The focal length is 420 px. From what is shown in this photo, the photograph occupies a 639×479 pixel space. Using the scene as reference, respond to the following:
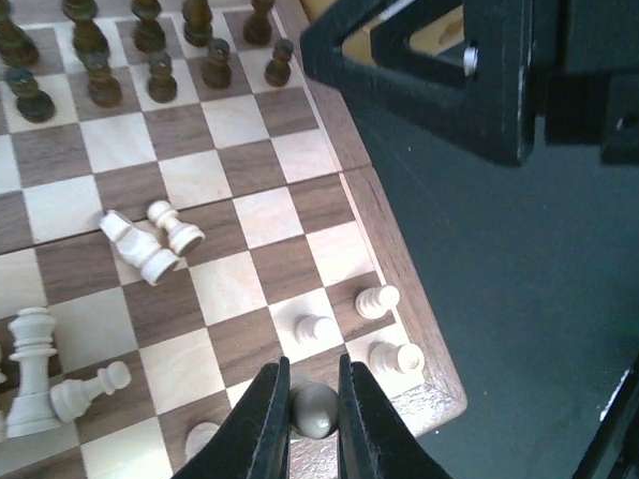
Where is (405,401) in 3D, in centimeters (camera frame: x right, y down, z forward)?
(4.3, 8.1, 21.1)

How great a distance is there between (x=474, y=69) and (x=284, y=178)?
139mm

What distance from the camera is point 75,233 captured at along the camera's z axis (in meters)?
0.191

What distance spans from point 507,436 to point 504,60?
0.227m

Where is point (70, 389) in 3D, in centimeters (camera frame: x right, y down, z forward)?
(-9.7, 5.9, 16.1)

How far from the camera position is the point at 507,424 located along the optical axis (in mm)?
247

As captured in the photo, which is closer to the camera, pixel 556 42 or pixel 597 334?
pixel 556 42

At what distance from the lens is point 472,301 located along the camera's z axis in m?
0.265

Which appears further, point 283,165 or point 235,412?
point 283,165

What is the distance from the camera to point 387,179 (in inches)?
10.88

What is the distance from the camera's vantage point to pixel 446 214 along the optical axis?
280 millimetres

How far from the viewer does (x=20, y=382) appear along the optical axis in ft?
0.526

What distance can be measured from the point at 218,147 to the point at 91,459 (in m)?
0.154

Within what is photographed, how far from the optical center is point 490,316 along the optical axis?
0.872ft

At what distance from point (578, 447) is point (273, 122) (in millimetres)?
266

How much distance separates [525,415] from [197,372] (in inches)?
7.67

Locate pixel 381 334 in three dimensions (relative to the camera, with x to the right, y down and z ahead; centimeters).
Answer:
(3.2, 4.9, 21.7)

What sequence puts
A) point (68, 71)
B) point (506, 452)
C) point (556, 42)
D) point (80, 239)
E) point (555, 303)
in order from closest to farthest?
point (556, 42) < point (80, 239) < point (68, 71) < point (506, 452) < point (555, 303)

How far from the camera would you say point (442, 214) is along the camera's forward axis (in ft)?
0.916

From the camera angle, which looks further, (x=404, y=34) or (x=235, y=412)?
(x=404, y=34)

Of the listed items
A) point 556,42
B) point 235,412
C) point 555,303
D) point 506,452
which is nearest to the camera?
point 235,412

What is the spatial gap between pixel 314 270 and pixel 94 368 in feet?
0.358

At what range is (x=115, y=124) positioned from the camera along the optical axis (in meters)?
0.212
